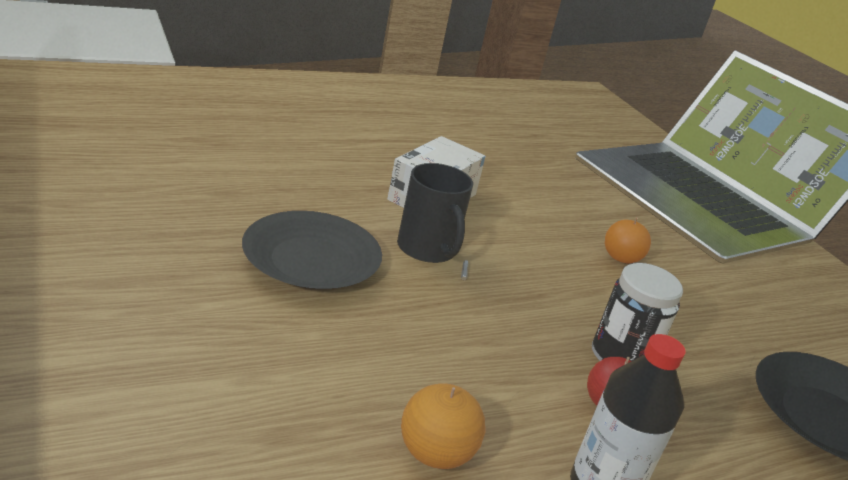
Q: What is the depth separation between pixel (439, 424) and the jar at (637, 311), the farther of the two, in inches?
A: approximately 6.2 inches
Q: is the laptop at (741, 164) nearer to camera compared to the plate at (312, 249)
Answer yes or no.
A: no
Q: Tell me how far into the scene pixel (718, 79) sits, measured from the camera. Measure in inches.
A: approximately 56.9 inches
